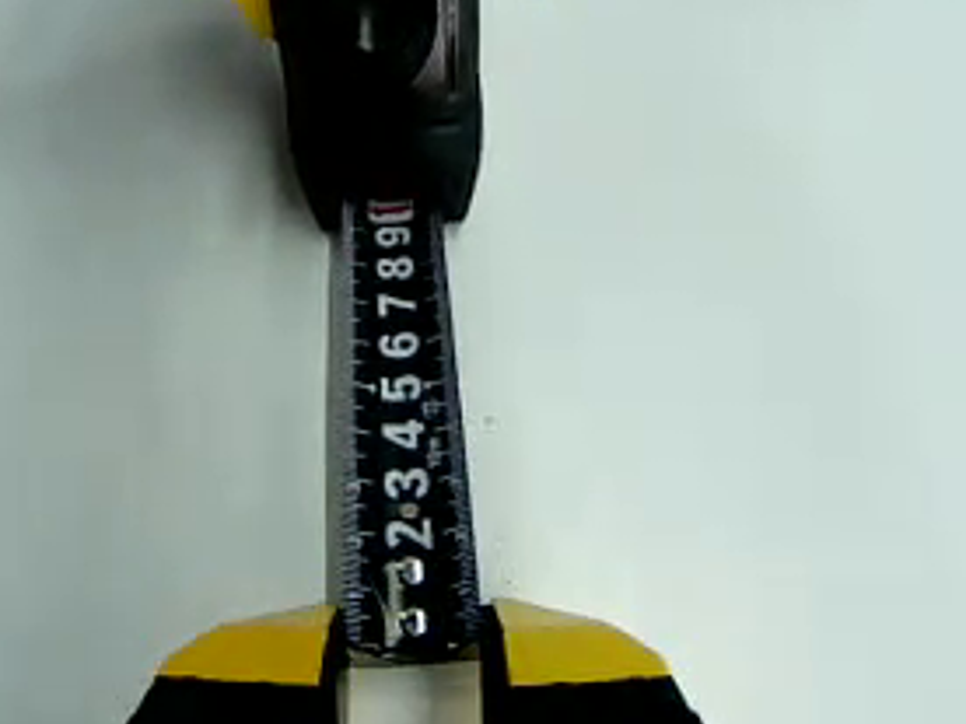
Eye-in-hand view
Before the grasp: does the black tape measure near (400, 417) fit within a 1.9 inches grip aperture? Yep
